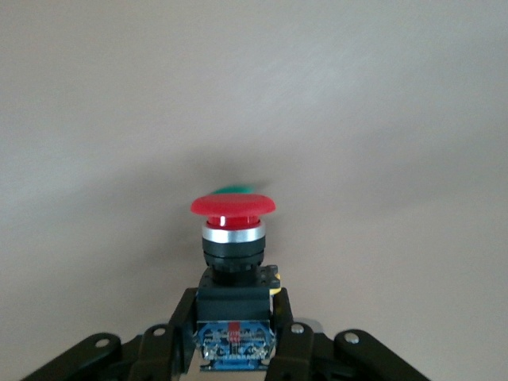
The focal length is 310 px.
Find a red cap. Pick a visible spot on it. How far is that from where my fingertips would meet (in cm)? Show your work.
Where the fingertips would meet: pixel (235, 303), depth ≈ 16.4 cm
Red cap: pixel (232, 205), depth ≈ 14.0 cm
Forward = object depth - fingertip depth = 14.0 - 16.4 = -2.4 cm
Right of the fingertips ≈ 0.0 cm
Down from the fingertips ≈ -5.4 cm
Total distance = √(forward² + right² + down²) = √((-2.4)² + 0.0² + (-5.4)²) = 5.9 cm
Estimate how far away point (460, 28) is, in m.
0.273
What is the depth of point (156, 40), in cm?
26.8
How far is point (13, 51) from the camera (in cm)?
26.7
